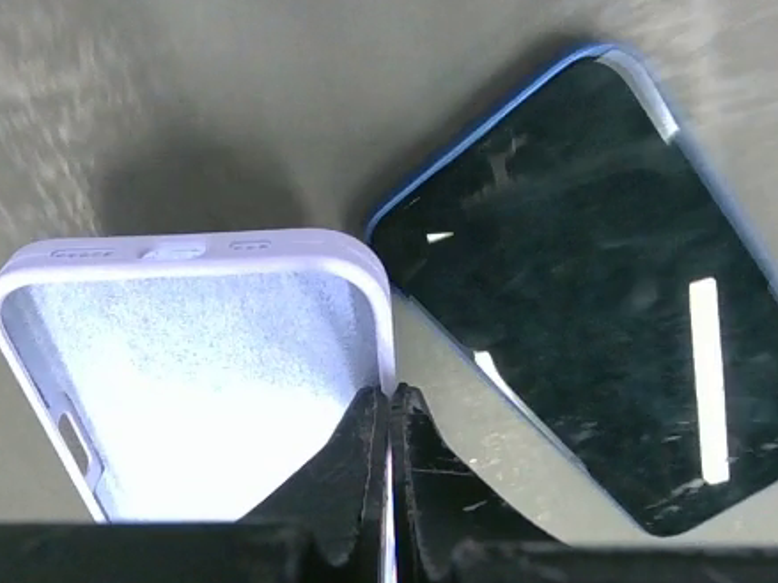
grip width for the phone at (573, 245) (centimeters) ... 7
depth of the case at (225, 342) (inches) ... 6
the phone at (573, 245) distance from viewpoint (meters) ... 0.16
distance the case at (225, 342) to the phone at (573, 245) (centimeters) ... 8
